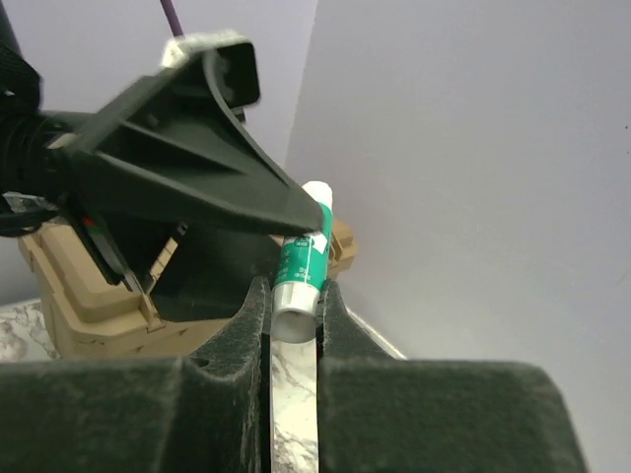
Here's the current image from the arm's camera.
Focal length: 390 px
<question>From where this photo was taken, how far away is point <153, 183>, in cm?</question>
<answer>I'd estimate 12.4 cm.</answer>
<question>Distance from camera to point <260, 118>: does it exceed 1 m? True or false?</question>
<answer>false</answer>
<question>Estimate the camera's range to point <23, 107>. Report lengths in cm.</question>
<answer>About 18.3 cm from the camera.</answer>
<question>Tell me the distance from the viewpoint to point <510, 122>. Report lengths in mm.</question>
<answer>Somewhere near 555 mm.</answer>
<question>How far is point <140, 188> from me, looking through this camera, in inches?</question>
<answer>Close to 5.0 in.</answer>
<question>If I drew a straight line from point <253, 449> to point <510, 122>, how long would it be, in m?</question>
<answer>The distance is about 0.604 m.</answer>
